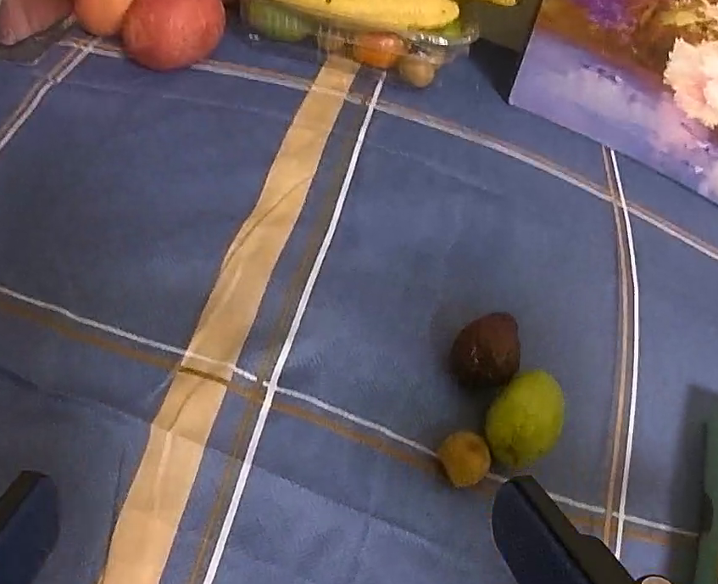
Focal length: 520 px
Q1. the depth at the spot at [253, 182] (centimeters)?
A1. 29.4

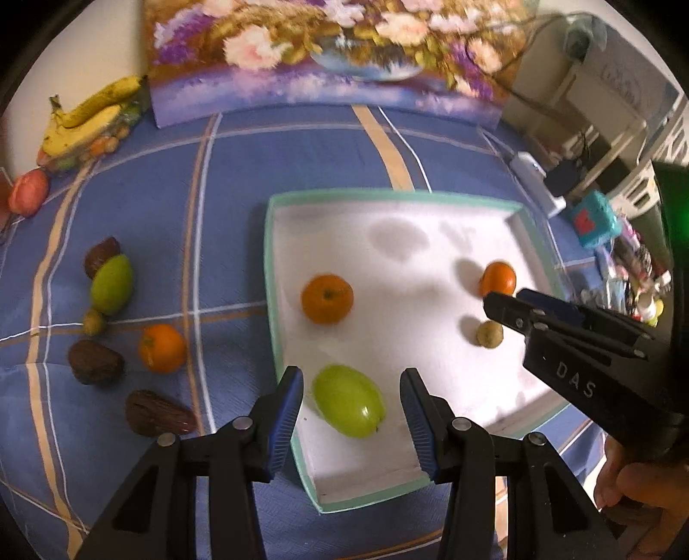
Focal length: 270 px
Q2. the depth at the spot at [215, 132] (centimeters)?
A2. 24.5

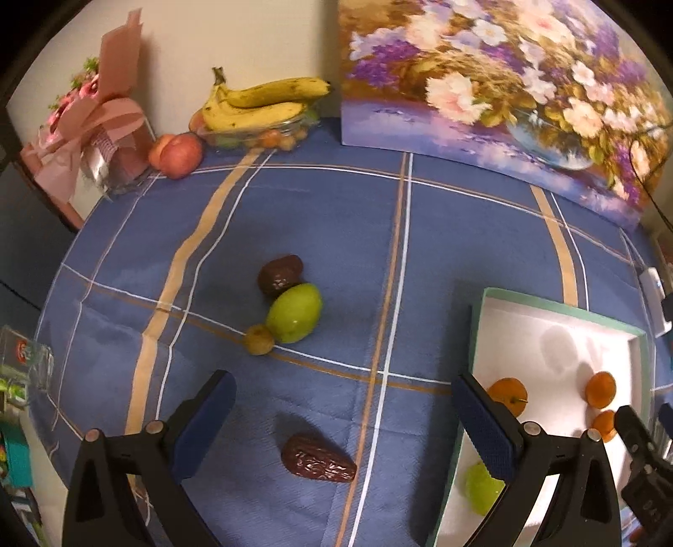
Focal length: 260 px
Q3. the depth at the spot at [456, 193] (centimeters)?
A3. 26.8

